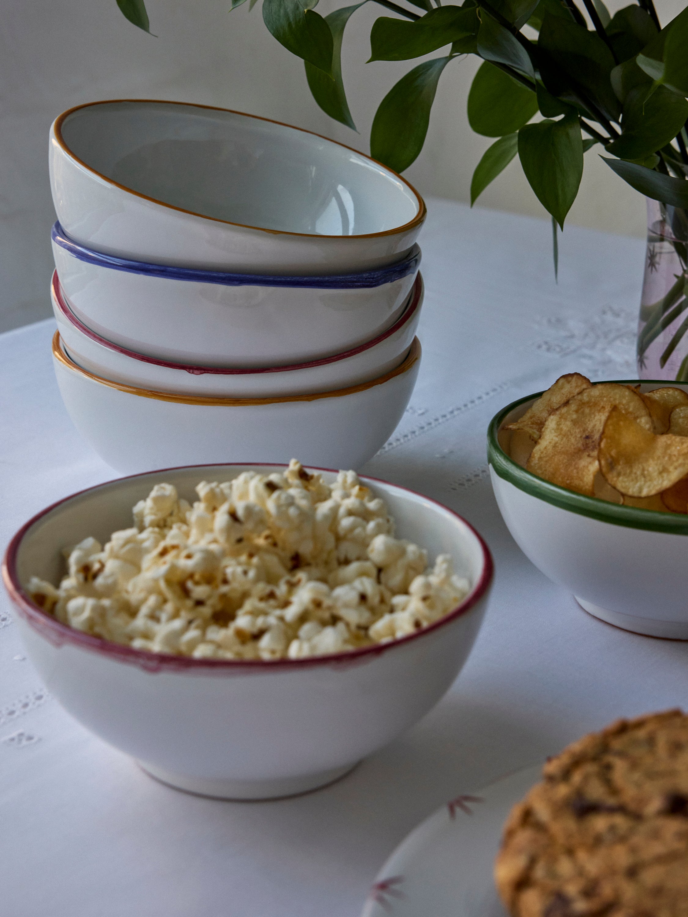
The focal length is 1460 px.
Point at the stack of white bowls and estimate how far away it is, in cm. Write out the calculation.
Pixel: (228, 287)
Edge pixels: (49, 152), (399, 416)
Size in the image = √((399 − 49)² + (416 − 152)²) = 438 px
Actual size ≈ 15.6 cm
Depth = focal length × actual size ÷ size in the image = 1460 × 15.6 ÷ 438 = 52.0 cm
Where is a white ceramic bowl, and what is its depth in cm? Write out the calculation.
Pixel: (223, 193)
Edge pixels: (49, 162), (421, 223)
Size in the image = √((421 − 49)² + (223 − 162)²) = 377 px
Actual size ≈ 15.7 cm
Depth = focal length × actual size ÷ size in the image = 1460 × 15.7 ÷ 377 = 60.8 cm
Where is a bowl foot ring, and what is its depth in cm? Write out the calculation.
Pixel: (247, 785)
Edge pixels: (137, 763), (349, 772)
Size in the image = √((349 − 137)² + (772 − 763)²) = 212 px
Actual size ≈ 5.9 cm
Depth = focal length × actual size ÷ size in the image = 1460 × 5.9 ÷ 212 = 40.6 cm
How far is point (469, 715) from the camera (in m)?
0.44
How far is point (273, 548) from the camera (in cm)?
41.1
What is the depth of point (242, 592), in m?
0.40
